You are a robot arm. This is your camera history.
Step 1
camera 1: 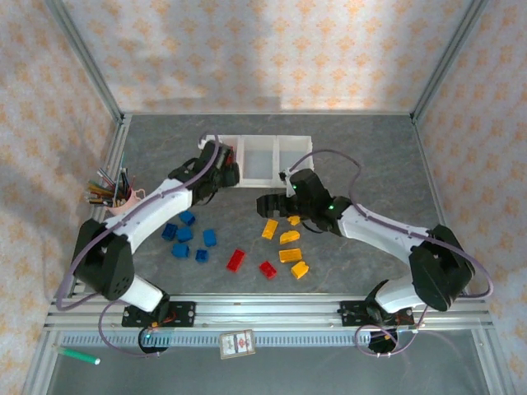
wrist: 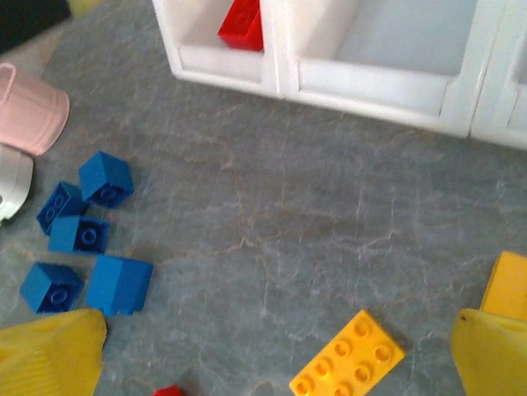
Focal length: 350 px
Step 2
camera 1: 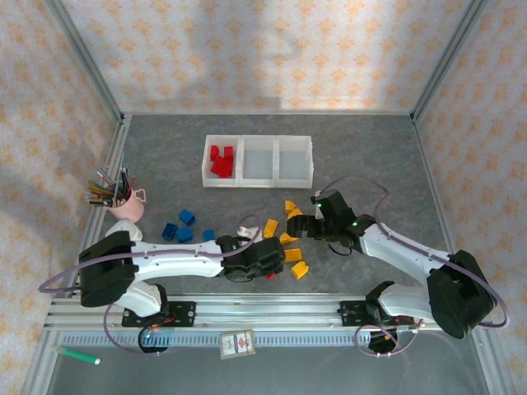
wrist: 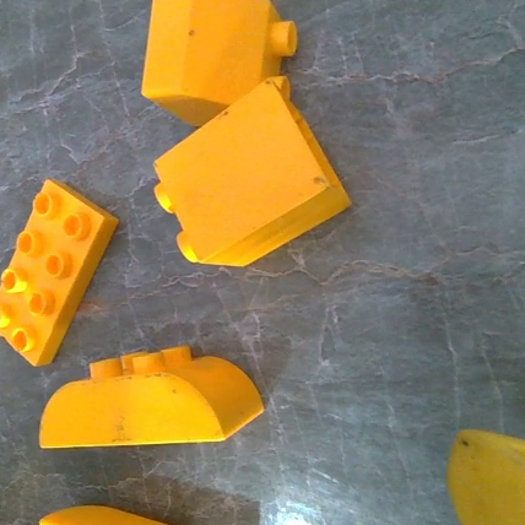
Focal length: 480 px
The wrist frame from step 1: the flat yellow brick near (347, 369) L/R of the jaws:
Right.
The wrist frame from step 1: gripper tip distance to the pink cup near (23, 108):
429 mm.
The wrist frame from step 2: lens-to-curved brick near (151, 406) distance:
130 mm.
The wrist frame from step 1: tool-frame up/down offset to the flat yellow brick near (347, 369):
Down by 96 mm.
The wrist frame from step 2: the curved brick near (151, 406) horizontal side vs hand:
Left.
